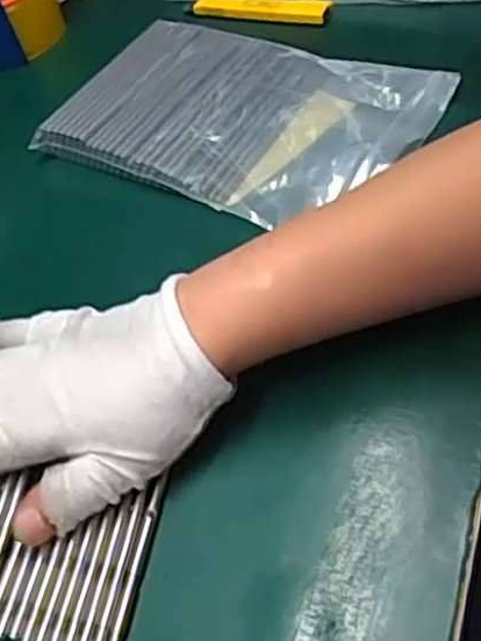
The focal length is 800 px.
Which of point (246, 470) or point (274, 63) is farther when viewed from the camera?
point (274, 63)

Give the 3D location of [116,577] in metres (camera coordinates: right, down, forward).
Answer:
(-0.050, 0.102, 0.341)

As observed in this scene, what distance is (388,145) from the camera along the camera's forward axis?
18.06 inches

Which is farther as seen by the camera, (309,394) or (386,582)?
(309,394)

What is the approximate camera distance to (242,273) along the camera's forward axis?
34.4 centimetres

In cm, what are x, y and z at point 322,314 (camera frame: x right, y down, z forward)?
(3.5, -0.3, 34.7)

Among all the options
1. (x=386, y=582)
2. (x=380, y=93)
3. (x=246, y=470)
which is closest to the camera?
(x=386, y=582)

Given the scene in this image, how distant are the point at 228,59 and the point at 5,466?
1.010 feet

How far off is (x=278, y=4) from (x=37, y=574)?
1.434 ft

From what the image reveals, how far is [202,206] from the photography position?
47.3 cm

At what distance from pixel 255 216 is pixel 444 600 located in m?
0.220

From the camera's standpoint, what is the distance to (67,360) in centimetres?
37.2

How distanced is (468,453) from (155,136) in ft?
0.898

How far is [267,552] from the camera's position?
1.097ft

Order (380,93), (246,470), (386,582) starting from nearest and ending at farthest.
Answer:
(386,582) → (246,470) → (380,93)

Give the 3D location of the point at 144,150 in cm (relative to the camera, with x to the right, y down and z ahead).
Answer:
(-6.0, -10.7, 49.3)

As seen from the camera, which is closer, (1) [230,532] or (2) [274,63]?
(1) [230,532]

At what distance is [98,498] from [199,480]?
0.044 metres

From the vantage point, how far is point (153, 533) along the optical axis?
1.153 feet

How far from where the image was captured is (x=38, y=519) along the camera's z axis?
34.7cm

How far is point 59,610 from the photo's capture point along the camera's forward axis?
1.104 feet

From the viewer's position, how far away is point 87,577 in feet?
1.126

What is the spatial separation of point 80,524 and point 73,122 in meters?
0.272
